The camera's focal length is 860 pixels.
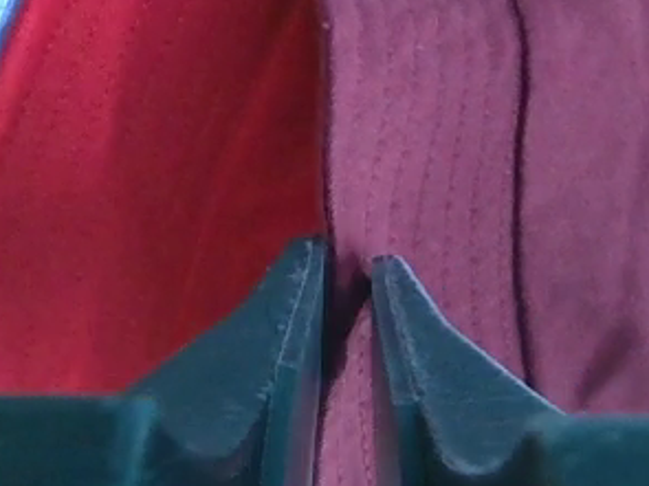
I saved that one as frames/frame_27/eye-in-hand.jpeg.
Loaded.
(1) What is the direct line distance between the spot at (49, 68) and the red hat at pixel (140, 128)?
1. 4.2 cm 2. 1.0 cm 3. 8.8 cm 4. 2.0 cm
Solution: 4.
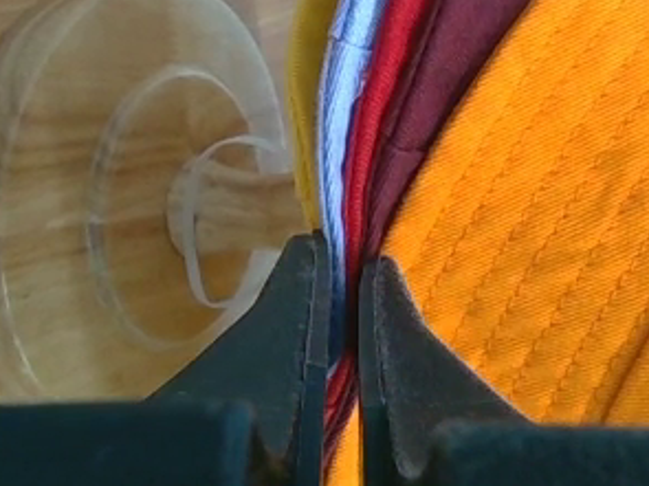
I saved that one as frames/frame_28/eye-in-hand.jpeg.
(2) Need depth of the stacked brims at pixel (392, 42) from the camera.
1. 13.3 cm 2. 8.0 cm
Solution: 1.
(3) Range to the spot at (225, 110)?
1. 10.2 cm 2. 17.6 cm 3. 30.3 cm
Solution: 3.
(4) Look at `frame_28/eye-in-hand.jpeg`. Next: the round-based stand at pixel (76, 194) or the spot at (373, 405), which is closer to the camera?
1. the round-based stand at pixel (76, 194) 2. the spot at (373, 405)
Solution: 2.
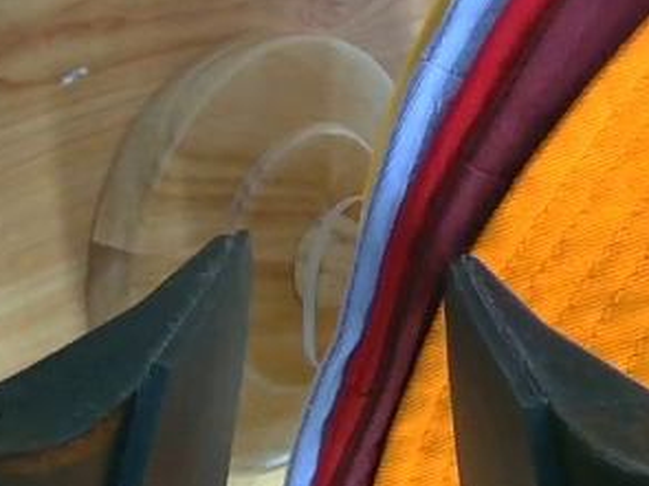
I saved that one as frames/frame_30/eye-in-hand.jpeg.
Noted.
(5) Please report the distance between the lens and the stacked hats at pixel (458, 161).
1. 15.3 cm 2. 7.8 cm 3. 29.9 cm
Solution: 1.
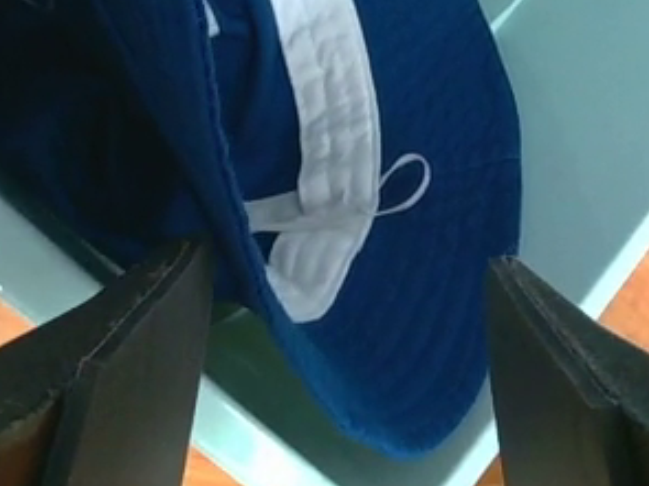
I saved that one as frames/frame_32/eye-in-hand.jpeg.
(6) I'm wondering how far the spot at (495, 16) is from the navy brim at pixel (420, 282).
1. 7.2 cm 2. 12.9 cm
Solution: 2.
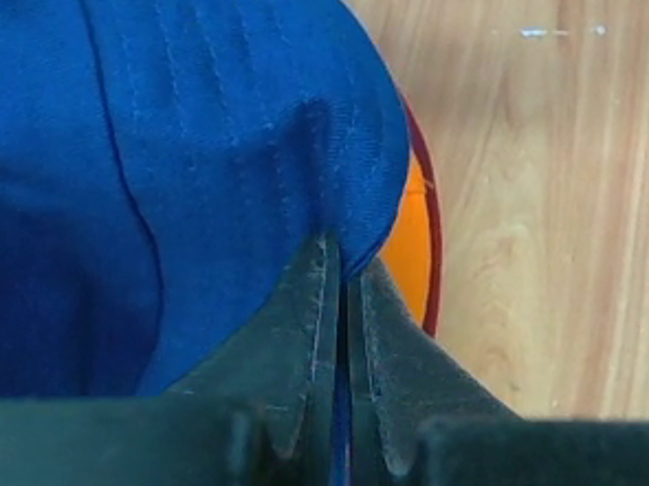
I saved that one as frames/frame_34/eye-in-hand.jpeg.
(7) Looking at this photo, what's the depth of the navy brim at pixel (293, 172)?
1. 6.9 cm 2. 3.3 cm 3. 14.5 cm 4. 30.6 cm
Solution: 3.
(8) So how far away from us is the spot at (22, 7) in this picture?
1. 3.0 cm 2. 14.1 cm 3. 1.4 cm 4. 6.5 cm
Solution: 2.
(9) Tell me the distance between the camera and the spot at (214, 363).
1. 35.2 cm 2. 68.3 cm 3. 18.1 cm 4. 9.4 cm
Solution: 4.
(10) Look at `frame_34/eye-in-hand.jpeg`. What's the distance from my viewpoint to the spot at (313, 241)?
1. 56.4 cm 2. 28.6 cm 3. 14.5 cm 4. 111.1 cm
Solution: 3.
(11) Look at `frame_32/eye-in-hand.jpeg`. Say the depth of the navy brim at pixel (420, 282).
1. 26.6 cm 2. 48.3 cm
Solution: 1.
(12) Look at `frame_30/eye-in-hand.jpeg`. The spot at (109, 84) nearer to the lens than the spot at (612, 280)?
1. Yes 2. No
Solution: 2.
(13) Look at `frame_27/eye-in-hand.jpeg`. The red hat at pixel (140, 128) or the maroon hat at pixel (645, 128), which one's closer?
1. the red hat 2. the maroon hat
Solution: 1.
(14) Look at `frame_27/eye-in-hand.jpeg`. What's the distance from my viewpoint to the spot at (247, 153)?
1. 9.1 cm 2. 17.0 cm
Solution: 2.
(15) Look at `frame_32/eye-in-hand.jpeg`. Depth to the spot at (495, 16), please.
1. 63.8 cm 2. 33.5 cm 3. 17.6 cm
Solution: 2.
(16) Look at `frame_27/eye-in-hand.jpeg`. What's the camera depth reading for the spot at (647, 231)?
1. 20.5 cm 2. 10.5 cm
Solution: 1.
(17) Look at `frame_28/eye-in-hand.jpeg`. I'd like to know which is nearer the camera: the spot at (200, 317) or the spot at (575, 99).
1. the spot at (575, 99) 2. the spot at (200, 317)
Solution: 1.
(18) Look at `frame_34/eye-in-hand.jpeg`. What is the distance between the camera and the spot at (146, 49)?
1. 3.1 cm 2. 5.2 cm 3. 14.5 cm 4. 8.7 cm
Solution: 3.
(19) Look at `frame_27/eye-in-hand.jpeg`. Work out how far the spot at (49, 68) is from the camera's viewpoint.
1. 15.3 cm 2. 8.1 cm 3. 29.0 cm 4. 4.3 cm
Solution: 1.
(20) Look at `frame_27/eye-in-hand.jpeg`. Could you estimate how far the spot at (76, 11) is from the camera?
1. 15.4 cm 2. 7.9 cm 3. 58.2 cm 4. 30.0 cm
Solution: 1.
